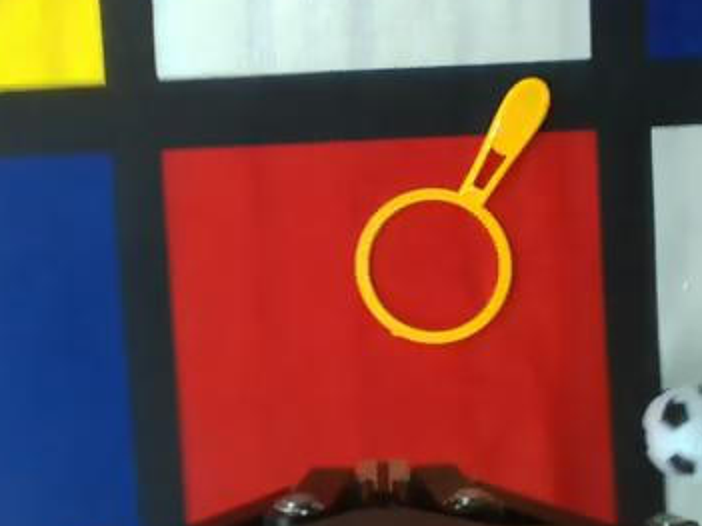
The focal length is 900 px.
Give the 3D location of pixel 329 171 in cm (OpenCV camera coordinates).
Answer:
(-0.9, -3.6, 35.7)

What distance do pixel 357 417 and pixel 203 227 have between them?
0.319 feet

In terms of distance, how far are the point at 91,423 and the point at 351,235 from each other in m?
0.128

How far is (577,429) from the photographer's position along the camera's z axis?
353mm

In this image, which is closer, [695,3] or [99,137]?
[695,3]

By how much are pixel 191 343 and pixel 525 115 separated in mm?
160

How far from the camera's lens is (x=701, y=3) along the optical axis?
0.340 meters

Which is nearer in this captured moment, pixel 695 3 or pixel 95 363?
pixel 695 3

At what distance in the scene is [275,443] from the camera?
1.196 ft

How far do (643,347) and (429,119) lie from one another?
0.122 metres

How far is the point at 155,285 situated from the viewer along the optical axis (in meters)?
0.366

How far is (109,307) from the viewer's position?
368 mm

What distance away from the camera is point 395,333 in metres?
0.356

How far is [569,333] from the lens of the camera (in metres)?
0.351

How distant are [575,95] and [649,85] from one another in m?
0.029

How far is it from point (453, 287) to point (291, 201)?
7.3 cm

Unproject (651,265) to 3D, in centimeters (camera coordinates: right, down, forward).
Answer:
(11.7, 0.1, 34.7)

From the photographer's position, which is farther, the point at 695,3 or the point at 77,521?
the point at 77,521

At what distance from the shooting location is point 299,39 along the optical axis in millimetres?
355

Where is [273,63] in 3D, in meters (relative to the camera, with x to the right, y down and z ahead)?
(-0.031, -0.079, 0.356)

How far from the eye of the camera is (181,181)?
36.2 cm
